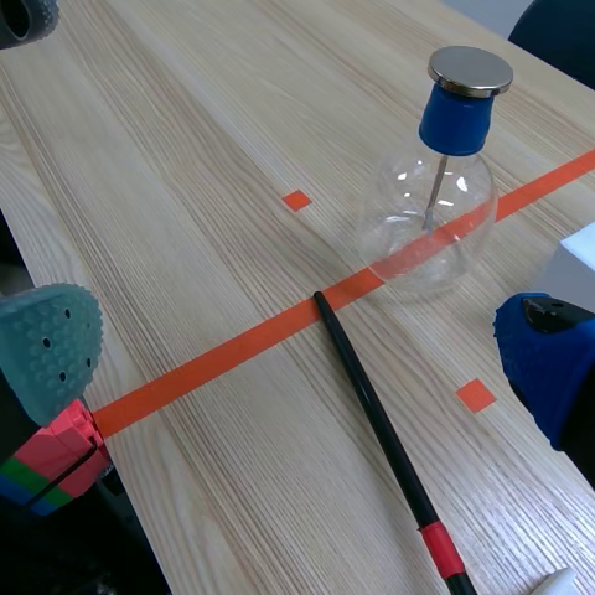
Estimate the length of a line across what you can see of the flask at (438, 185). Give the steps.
Actual size: about 16.1 cm
Endpoints: (393, 285), (498, 57)
Size in the image = sqrt((498 - 393)^2 + (285 - 57)^2) = 251 px
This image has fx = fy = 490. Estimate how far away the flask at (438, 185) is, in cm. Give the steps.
Distance from the camera = focal length * actual size / size in the image = 490 * 16.1 / 251 = 31.4 cm
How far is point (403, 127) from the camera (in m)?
0.49
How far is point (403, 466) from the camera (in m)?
0.27
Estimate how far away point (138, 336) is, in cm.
32.8
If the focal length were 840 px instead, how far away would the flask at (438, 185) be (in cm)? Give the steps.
Distance from the camera = focal length * actual size / size in the image = 840 * 16.1 / 251 = 53.9 cm
